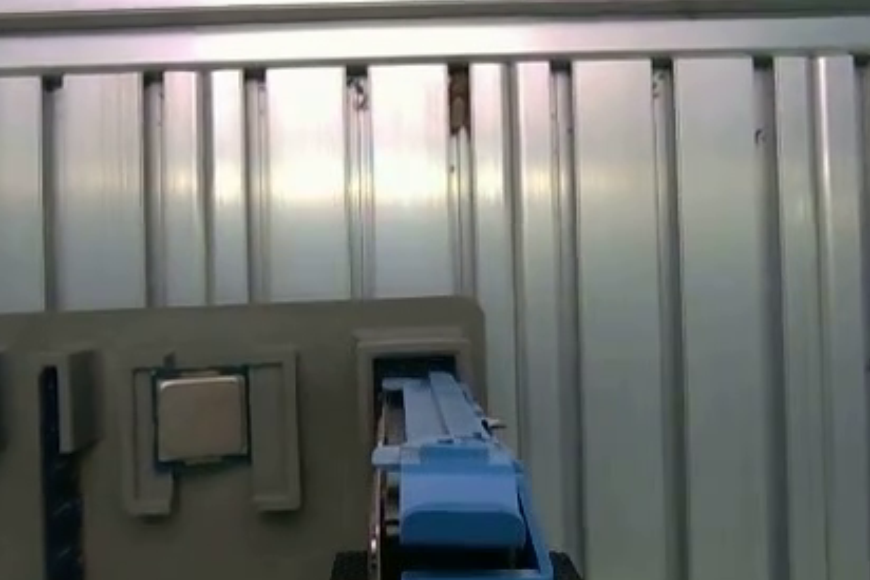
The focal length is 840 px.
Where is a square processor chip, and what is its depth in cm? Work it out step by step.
Position in the image: (201, 420)
Edges: (202, 372), (202, 462)
Size in the image = 462 - 372 = 90 px
Physical size ≈ 3.3 cm
Depth = focal length × physical size / size in the image = 840 × 3.3 / 90 = 30.8 cm
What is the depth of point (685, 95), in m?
0.329
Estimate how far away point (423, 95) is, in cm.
32.9
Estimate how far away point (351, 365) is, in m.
0.317
